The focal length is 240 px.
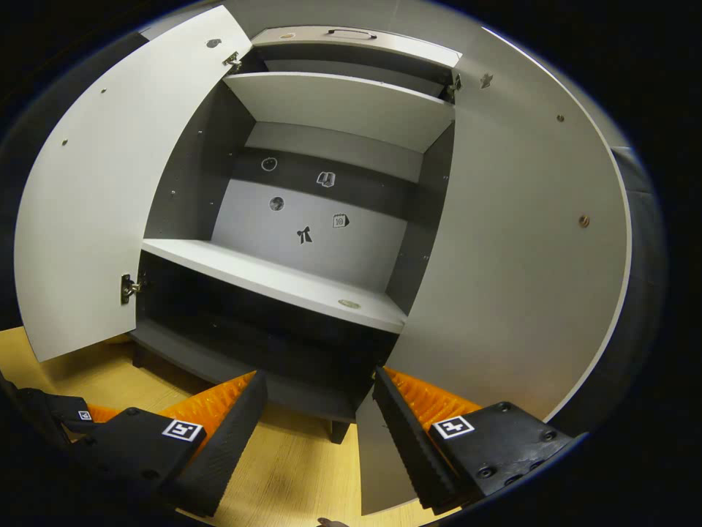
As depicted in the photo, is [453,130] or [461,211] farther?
[453,130]

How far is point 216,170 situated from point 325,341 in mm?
561

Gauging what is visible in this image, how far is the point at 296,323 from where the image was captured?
568mm

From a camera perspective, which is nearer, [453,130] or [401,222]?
[453,130]

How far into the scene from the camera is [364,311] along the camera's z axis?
1.094ft

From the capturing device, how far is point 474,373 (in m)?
0.148

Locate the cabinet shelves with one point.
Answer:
[278,282]

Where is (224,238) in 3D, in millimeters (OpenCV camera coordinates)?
(-318, -73, 526)

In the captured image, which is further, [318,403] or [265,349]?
[265,349]

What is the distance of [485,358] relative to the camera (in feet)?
0.478

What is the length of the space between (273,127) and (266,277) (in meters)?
0.488

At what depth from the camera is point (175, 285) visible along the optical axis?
424 mm

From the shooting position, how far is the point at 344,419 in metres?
0.333

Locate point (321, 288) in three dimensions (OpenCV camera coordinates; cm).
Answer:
(-5.1, 4.8, 40.0)

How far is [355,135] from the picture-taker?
0.529 meters

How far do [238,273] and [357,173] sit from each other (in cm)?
39.3

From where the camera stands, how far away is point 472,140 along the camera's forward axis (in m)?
0.237

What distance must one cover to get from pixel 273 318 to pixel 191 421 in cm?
52.2
